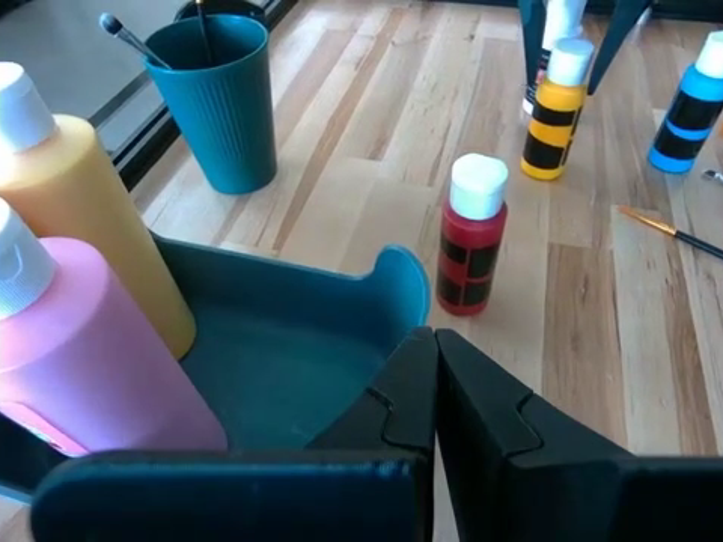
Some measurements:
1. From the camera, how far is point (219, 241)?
The depth is 35.0 cm.
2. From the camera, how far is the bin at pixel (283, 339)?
The depth is 28.9 cm.
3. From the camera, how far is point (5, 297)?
The depth is 13.1 cm.
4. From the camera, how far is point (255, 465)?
The depth is 3.5 cm.
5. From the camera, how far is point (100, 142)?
The depth is 20.4 cm.
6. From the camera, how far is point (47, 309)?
The depth is 13.9 cm.
